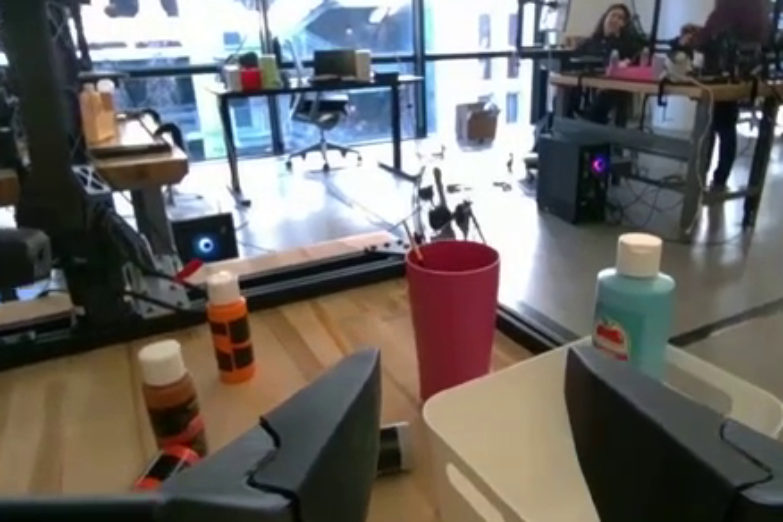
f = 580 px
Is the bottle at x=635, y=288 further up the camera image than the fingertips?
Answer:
yes
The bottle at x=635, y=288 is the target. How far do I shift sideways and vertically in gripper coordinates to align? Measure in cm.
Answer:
right 12.0 centimeters and down 8.3 centimeters
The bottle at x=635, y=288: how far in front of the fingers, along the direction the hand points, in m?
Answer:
0.251 meters
